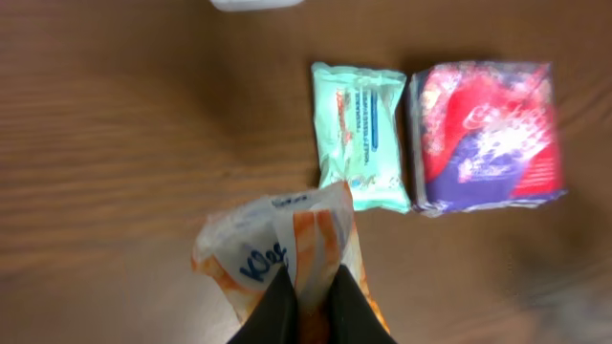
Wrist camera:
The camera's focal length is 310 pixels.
[INFO] pixel <199, 301> depth value (mm): 247
[INFO] pixel <353, 184> range from camera (mm): 250
[INFO] pixel <231, 23> depth estimate (mm): 266
